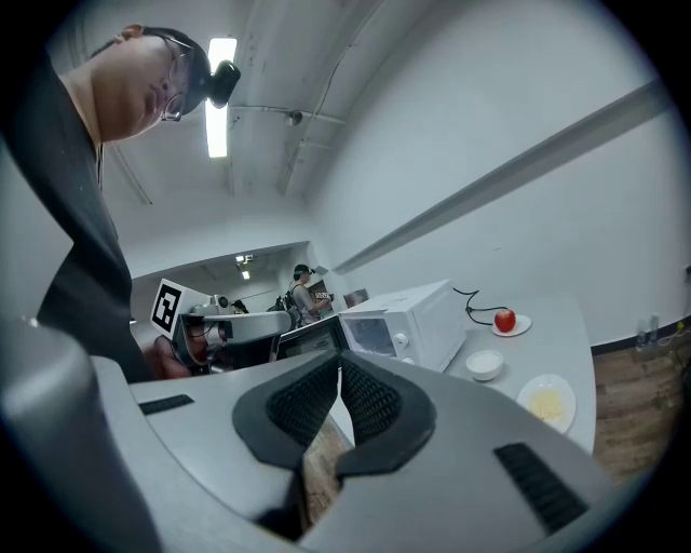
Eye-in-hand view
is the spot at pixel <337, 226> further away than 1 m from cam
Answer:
Yes
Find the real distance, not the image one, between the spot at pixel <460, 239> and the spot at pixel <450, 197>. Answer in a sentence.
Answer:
The spot at pixel <450, 197> lies at a distance from the spot at pixel <460, 239> of about 0.4 m.
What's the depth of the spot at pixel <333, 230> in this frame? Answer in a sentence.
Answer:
The spot at pixel <333, 230> is at a depth of 2.5 m.
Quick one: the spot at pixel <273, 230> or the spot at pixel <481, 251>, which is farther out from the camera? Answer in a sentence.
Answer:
Of the two, the spot at pixel <481, 251> and the spot at pixel <273, 230>, the farther is the spot at pixel <273, 230>.
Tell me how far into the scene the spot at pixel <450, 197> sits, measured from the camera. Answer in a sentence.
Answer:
The estimated depth of the spot at pixel <450, 197> from the camera is 1.1 m.
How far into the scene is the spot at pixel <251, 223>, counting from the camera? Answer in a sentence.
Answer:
The distance from the camera to the spot at pixel <251, 223> is 2.5 m.
